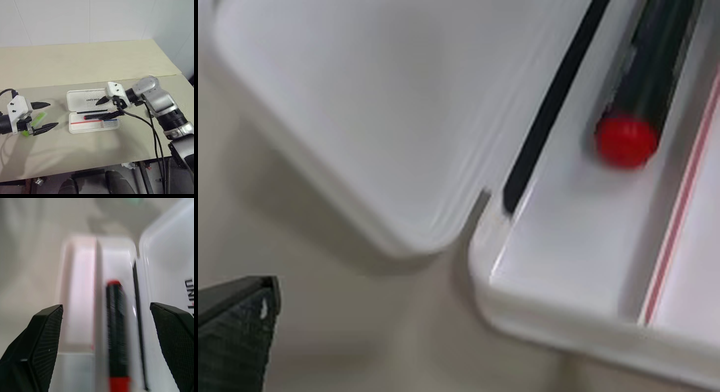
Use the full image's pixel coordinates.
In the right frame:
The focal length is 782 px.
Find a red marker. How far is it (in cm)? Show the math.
Position in the image: (656, 34)
Opposite edges: (637, 25), (688, 44)
Span in pixels = sqrt((688 - 637)**2 + (44 - 25)**2) = 54 px
Physical span ~ 1.8 cm
Depth = focal length * physical span / span in pixels = 782 * 1.8 / 54 = 26.1 cm
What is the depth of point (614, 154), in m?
0.236
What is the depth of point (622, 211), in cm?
23.6
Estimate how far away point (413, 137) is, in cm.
20.3
